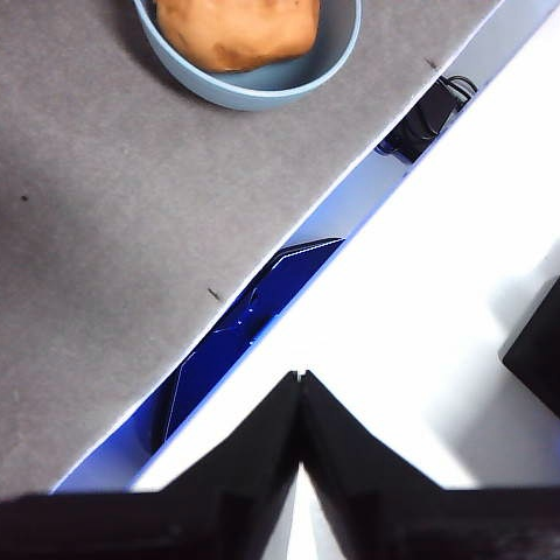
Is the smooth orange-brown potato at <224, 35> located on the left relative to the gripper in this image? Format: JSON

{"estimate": true}

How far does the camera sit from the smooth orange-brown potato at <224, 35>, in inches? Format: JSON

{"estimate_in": 11}

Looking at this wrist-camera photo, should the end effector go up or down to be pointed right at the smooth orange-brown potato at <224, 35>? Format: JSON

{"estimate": "up"}

